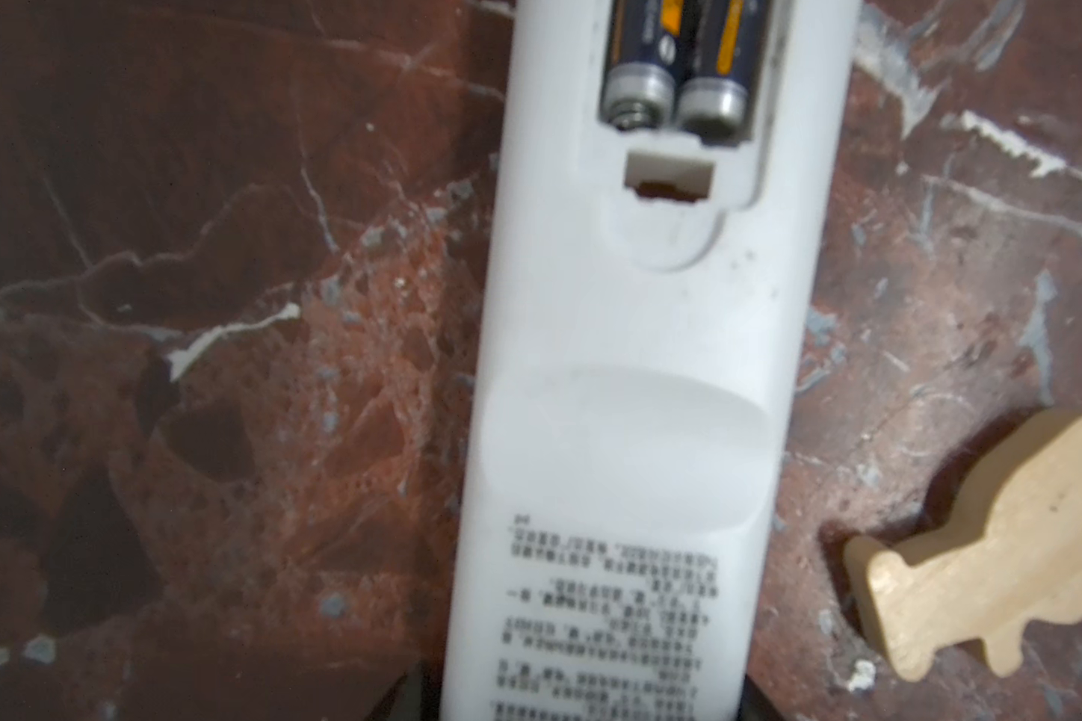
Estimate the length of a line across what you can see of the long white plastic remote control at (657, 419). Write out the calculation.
Real size: about 4.5 cm
Edges: (475, 399), (785, 433)
Size in pixels = sqrt((785 - 475)^2 + (433 - 399)^2) = 312 px
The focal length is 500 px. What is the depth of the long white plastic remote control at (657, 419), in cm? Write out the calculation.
Distance = focal length * real size / size in pixels = 500 * 4.5 / 312 = 7.2 cm
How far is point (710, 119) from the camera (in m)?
0.068
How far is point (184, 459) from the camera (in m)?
0.094
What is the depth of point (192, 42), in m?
0.087
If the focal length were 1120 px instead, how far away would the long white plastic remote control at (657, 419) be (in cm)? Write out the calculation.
Distance = focal length * real size / size in pixels = 1120 * 4.5 / 312 = 16.2 cm
